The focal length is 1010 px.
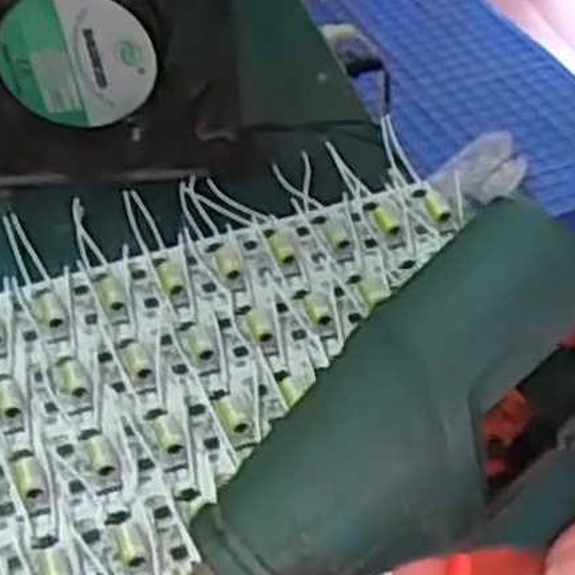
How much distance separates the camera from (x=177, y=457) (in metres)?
0.32

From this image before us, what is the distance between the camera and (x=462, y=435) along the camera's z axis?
0.546ft

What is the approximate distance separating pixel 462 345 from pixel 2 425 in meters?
0.21

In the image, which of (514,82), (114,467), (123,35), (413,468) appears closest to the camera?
(413,468)

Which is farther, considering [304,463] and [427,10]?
[427,10]

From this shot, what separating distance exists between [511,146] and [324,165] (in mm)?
579

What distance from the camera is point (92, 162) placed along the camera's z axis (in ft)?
1.41

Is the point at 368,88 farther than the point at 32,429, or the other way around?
the point at 368,88

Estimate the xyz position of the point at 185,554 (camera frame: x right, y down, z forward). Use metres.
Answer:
(-0.030, 0.079, 0.299)

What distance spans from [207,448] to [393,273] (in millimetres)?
107

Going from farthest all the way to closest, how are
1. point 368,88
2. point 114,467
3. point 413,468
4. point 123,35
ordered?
point 368,88 → point 123,35 → point 114,467 → point 413,468

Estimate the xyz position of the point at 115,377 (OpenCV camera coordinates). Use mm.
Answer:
(-59, 31, 351)

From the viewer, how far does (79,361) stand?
35.5 cm

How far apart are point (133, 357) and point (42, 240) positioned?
0.267 feet

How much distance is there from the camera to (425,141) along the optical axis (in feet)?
3.33

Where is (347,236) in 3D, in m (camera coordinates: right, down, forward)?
(0.024, -0.020, 0.400)

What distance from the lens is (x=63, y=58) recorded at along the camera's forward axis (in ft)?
1.27

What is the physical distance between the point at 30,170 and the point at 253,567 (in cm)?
29.5

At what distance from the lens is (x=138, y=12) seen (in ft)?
1.25

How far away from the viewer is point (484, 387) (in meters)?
0.17

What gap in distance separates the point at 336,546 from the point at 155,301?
219 millimetres

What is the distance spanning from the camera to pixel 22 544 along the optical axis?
301mm
